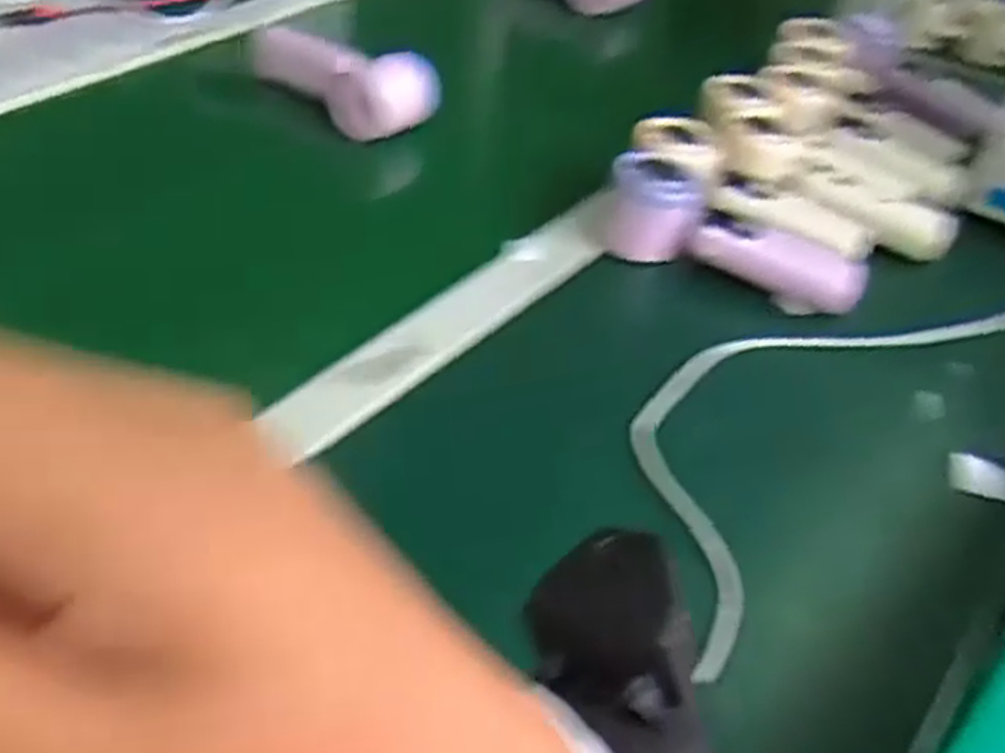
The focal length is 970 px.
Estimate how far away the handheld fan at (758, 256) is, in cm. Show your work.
Opposite edges: (608, 198), (867, 276)
Physical size ≈ 18.0 cm
Size in pixels = √((867 - 608)² + (276 - 198)²) = 270 px
Distance = focal length · physical size / size in pixels = 970 · 18.0 / 270 = 64.7 cm
